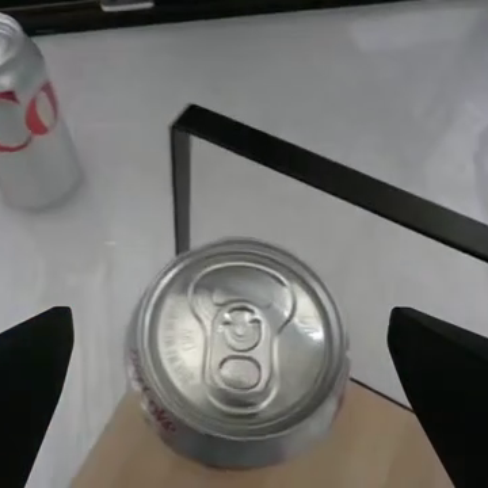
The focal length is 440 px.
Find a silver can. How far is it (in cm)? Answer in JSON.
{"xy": [239, 351], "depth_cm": 11.2}
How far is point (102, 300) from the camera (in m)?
0.293
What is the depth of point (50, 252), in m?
0.311
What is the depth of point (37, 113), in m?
0.261
